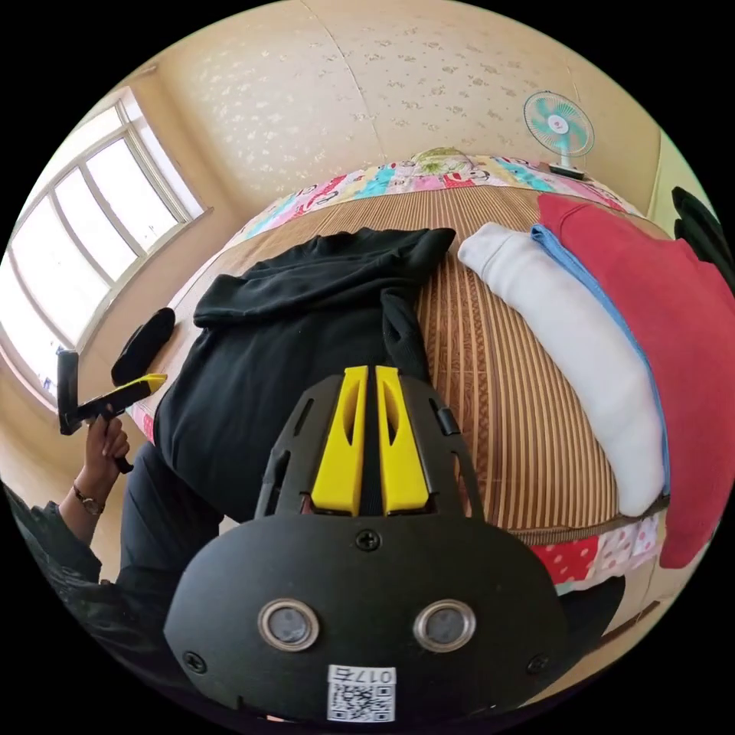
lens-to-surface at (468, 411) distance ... 16.8 centimeters
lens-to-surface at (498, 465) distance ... 13.6 centimeters
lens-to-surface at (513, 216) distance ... 31.7 centimeters
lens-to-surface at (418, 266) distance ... 25.8 centimeters
